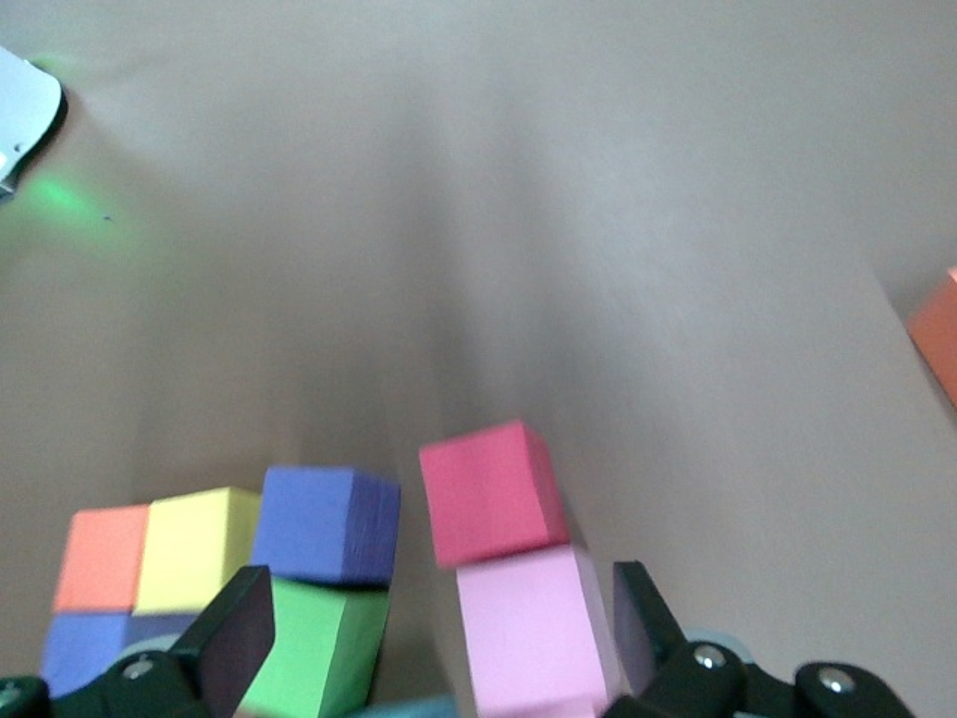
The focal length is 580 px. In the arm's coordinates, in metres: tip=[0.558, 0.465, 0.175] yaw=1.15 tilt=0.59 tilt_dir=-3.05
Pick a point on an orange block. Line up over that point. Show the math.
Orange block: at (105, 542)
Where the gripper would land: (536, 581)
Gap right in the image ≈ -0.270 m
Gap up in the image ≈ 0.027 m
Image right, in the arm's axes = (cos(yaw), sin(yaw)) = (cos(1.15), sin(1.15)) = (0.408, 0.913)
Image up, in the arm's axes = (-sin(yaw), cos(yaw)) = (-0.913, 0.408)
Move = gap right · image right + gap up · image up = -0.270 · (0.408, 0.913) + 0.027 · (-0.913, 0.408) = (-0.135, -0.235) m
Goal = tip + move = (0.558, 0.465) + (-0.135, -0.235) = (0.423, 0.230) m
Length of the move = √((-0.135)² + (-0.235)²) = 0.271 m
Lined up to begin with (within 0.02 m)? 0.271 ≥ 0.02, so no
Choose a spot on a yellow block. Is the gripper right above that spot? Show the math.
Yellow block: at (201, 531)
Where the gripper would land: (536, 581)
Gap right in the image ≈ -0.197 m
Gap up in the image ≈ 0.030 m
Image right, in the arm's axes = (cos(yaw), sin(yaw)) = (cos(1.15), sin(1.15)) = (0.408, 0.913)
Image up, in the arm's axes = (-sin(yaw), cos(yaw)) = (-0.913, 0.408)
Move = gap right · image right + gap up · image up = -0.197 · (0.408, 0.913) + 0.030 · (-0.913, 0.408) = (-0.108, -0.168) m
Goal = tip + move = (0.558, 0.465) + (-0.108, -0.168) = (0.450, 0.297) m
Length of the move = √((-0.108)² + (-0.168)²) = 0.200 m
Lined up (within 0.02 m)? 0.200 ≥ 0.02, so no
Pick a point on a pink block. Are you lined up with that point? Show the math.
Pink block: at (494, 494)
Where the gripper would land: (536, 581)
Gap right in the image ≈ -0.018 m
Gap up in the image ≈ 0.041 m
Image right, in the arm's axes = (cos(yaw), sin(yaw)) = (cos(1.15), sin(1.15)) = (0.408, 0.913)
Image up, in the arm's axes = (-sin(yaw), cos(yaw)) = (-0.913, 0.408)
Move = gap right · image right + gap up · image up = -0.018 · (0.408, 0.913) + 0.041 · (-0.913, 0.408) = (-0.045, 0.000) m
Goal = tip + move = (0.558, 0.465) + (-0.045, 0.000) = (0.513, 0.465) m
Length of the move = √((-0.045)² + 0.000²) = 0.045 m
Lined up (within 0.02 m)? 0.045 ≥ 0.02, so no
